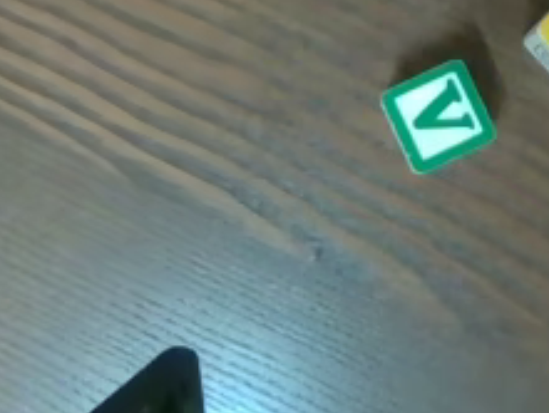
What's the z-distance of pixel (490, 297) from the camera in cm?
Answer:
29.5
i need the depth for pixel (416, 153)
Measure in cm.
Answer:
26.5
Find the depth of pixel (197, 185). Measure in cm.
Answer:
30.6
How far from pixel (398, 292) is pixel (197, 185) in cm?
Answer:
8.4
